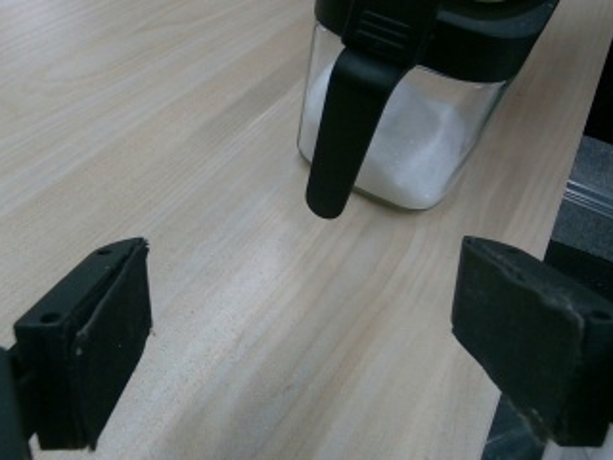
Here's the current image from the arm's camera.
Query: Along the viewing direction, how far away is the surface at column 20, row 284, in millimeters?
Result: It's 143 mm away.
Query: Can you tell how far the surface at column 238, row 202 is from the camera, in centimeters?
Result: It's roughly 18.2 cm from the lens.
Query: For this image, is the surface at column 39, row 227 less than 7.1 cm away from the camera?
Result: Nope
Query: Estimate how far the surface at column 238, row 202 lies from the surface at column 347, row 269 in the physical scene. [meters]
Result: Straight line: 0.056 m.
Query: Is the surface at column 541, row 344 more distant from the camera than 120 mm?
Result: Nope
